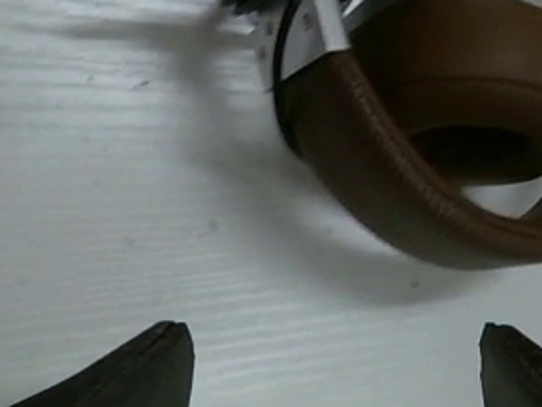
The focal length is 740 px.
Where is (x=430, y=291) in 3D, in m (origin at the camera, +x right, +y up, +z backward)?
(0.052, -0.029, -0.236)

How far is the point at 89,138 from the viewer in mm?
202

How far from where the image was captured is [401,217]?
18.0 cm

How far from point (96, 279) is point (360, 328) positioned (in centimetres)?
8.0

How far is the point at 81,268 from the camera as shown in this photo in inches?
7.86

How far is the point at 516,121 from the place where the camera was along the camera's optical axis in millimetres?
173

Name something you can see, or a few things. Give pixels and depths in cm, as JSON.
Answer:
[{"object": "headphones", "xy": [454, 78], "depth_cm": 16.6}]

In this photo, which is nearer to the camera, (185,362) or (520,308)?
(185,362)

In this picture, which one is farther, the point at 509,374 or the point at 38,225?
the point at 38,225

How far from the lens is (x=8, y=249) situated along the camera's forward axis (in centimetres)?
19.4

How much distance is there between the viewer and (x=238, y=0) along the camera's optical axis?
0.182 meters

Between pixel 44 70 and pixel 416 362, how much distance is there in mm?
139

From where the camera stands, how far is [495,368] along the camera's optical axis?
0.130 meters

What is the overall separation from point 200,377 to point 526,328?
11.6 centimetres

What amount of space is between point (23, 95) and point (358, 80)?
0.285ft

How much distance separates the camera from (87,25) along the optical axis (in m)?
0.204

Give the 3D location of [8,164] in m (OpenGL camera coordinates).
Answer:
(-0.065, 0.009, -0.195)

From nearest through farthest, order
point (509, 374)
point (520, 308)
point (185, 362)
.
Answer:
point (509, 374) → point (185, 362) → point (520, 308)
